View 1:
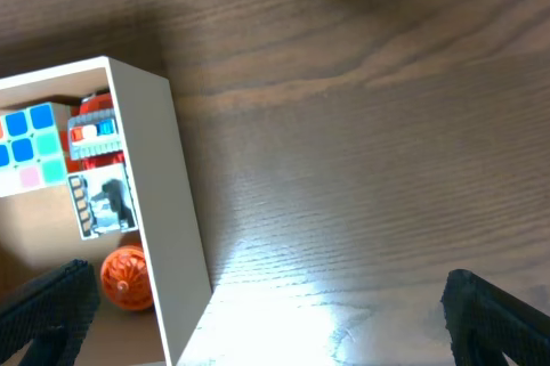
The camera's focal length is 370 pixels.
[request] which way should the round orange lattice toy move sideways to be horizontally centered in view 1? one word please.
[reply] Right.
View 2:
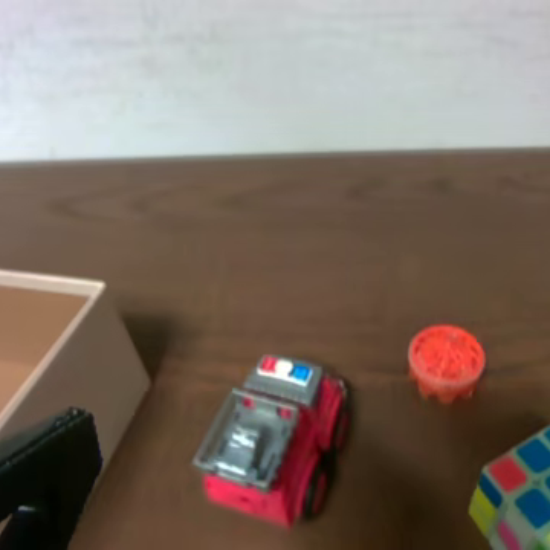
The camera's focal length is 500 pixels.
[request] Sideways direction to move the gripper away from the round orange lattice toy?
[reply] Left.
